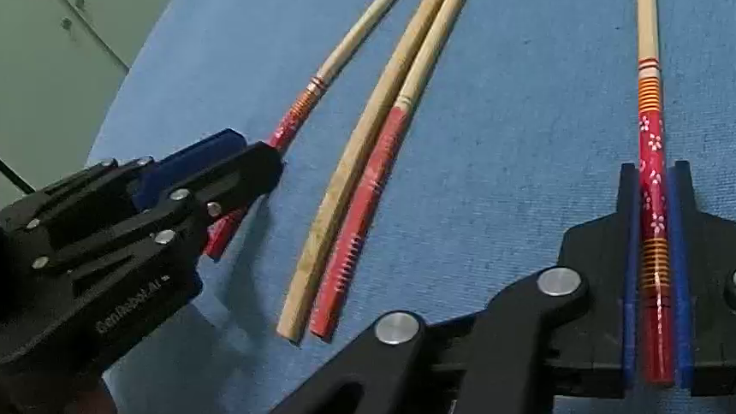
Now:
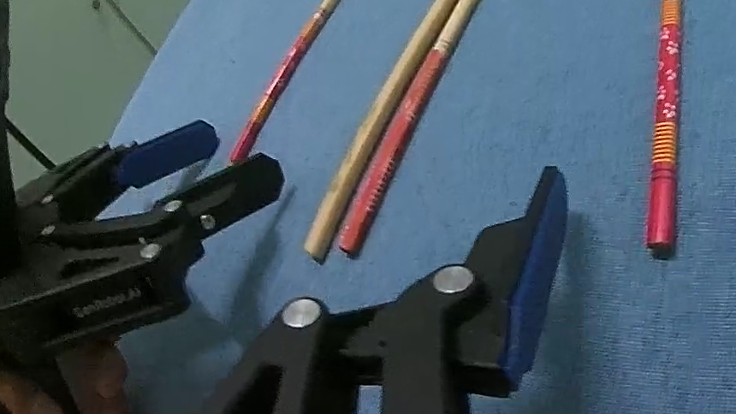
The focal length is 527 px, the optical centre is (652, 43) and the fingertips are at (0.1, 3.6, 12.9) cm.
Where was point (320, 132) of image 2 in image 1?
[288, 192]
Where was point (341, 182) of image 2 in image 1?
[310, 259]
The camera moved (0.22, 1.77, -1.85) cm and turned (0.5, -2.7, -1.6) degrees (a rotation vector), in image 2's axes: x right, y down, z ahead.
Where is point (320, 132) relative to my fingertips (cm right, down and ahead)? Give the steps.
In image 1: (288, 192)
Lens distortion: too large to triangulate
Estimated depth ≈ 17.4 cm
Right of the camera ≈ -12.9 cm
Down from the camera ≈ 3.4 cm
Offset = (right, down, depth) − fingertips = (-12.9, 3.4, 17.4) − (0.1, 3.6, 12.9) = (-13.0, -0.2, 4.5) cm
If I closed now, would that point be between the fingertips? no
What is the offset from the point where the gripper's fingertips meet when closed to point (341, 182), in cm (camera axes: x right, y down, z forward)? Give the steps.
In image 1: (310, 259)
Lens distortion: too large to triangulate
Estimated depth ≈ 14.8 cm
Right of the camera ≈ -10.3 cm
Down from the camera ≈ 4.6 cm
Offset = (right, down, depth) − fingertips = (-10.3, 4.6, 14.8) − (0.1, 3.6, 12.9) = (-10.4, 1.0, 1.9) cm
If I closed now, would that point be between the fingertips? no
